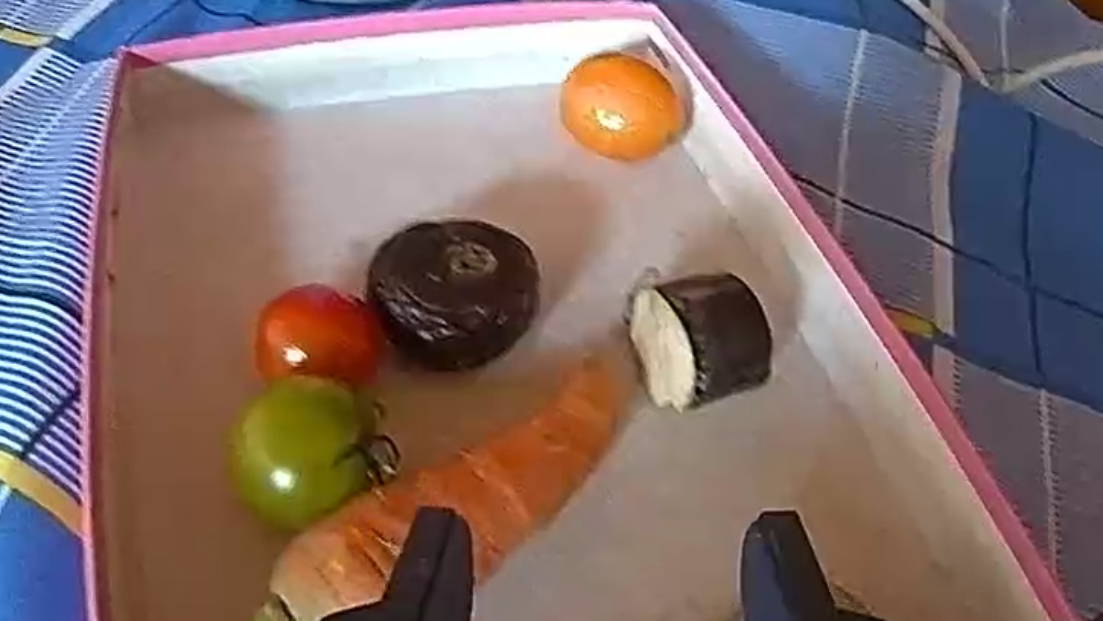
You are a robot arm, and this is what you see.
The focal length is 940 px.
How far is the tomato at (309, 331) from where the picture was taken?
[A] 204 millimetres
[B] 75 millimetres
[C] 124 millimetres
[A] 204 millimetres
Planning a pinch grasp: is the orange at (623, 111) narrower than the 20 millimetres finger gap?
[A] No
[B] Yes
[A] No
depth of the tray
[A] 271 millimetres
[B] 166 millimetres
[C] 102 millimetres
[A] 271 millimetres
